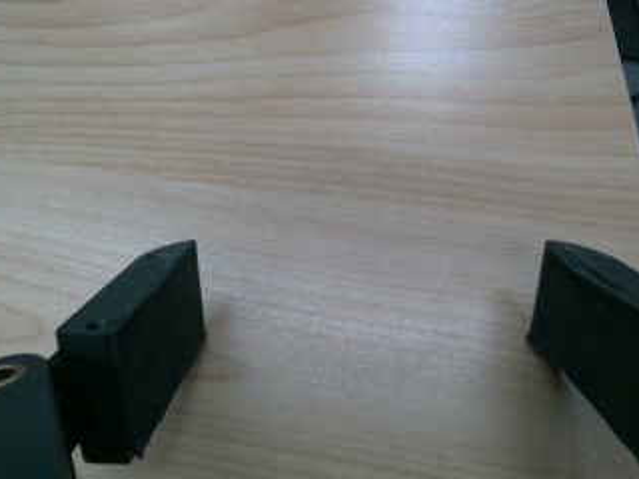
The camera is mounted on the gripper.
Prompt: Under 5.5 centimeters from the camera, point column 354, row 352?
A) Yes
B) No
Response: B

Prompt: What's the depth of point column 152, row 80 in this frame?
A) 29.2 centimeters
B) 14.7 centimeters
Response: B

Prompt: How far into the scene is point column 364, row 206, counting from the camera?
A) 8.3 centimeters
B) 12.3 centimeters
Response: B

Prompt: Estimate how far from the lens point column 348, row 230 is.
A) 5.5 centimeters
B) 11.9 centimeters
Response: B

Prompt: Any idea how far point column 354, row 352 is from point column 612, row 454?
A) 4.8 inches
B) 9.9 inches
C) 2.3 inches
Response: C

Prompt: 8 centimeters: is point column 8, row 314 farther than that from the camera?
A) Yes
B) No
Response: A

